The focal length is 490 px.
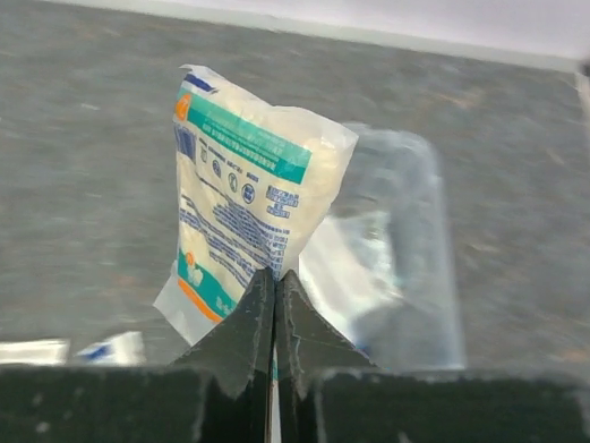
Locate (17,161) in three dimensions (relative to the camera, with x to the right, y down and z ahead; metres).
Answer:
(-0.269, -0.058, 0.465)

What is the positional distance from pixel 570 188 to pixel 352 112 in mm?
245

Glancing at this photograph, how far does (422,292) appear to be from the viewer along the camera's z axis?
0.466 metres

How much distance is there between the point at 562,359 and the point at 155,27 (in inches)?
21.02

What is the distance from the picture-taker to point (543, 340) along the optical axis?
47.1 cm

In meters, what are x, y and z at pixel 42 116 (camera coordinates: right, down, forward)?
(-0.254, -0.106, 0.482)

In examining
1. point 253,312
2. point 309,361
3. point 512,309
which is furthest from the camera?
point 512,309

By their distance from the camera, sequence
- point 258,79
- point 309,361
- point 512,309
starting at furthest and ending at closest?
point 258,79 → point 512,309 → point 309,361

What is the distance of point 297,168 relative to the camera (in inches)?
4.97

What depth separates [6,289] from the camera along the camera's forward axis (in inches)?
16.78

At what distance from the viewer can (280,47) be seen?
0.540 m

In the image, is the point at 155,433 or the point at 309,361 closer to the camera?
the point at 155,433

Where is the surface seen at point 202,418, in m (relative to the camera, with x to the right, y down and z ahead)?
(-0.006, 0.013, 0.032)

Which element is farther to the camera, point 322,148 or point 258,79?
point 258,79

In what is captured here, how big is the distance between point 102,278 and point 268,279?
1.158 feet

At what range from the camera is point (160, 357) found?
42.4 cm

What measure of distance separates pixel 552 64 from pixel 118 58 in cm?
49.4

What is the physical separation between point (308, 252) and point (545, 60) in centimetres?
39.7

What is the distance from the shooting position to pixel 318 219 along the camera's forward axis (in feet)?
0.449

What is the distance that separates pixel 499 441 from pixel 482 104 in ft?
1.870

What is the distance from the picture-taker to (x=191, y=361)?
7.9cm

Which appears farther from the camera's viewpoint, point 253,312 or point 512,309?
point 512,309

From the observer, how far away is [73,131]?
48.1 cm
